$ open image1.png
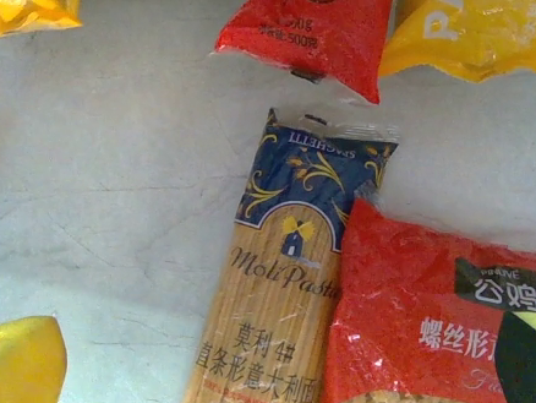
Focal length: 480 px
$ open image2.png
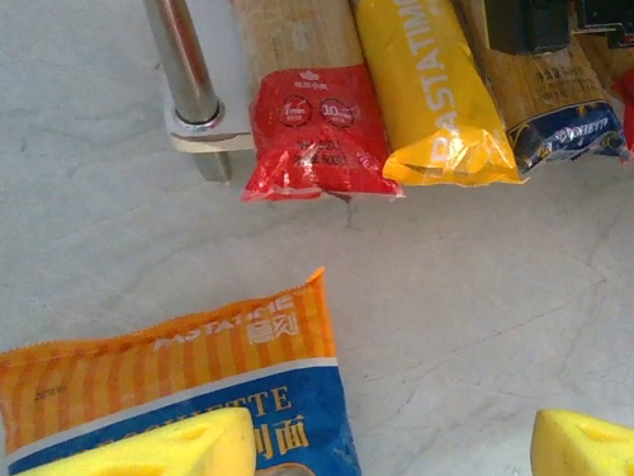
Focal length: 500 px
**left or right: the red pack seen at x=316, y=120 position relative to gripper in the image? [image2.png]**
Left

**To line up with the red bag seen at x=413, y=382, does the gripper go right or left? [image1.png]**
Right

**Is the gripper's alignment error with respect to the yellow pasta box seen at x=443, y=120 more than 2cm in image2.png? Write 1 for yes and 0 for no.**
1

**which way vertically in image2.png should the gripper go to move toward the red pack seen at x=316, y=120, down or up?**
Up

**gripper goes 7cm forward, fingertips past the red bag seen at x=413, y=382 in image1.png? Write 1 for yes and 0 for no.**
0

